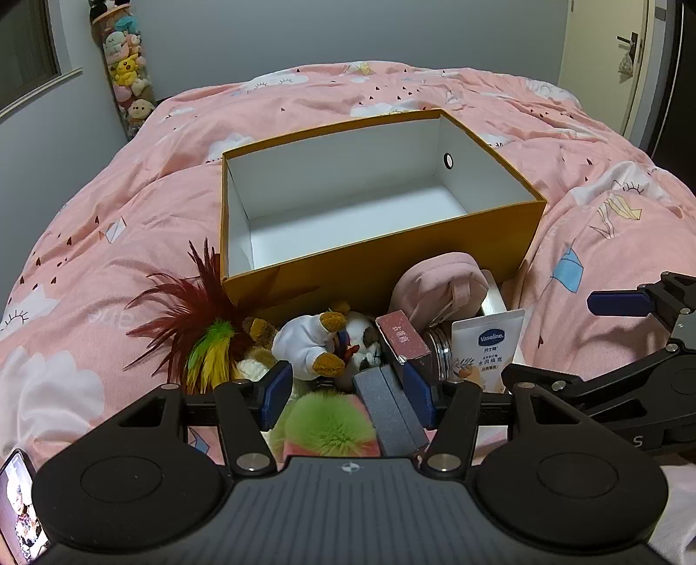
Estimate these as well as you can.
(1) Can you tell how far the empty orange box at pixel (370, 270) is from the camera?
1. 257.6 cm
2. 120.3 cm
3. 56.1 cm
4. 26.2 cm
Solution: 4. 26.2 cm
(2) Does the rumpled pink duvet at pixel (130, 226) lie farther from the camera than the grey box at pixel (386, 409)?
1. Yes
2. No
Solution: 1. Yes
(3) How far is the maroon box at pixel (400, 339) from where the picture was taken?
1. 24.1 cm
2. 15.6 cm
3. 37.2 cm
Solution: 1. 24.1 cm
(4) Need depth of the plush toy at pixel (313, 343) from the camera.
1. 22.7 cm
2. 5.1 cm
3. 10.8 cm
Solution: 1. 22.7 cm
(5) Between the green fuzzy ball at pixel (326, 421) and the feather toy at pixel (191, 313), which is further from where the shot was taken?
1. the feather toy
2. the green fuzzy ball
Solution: 1. the feather toy
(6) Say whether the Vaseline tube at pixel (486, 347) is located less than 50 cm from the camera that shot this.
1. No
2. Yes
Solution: 2. Yes
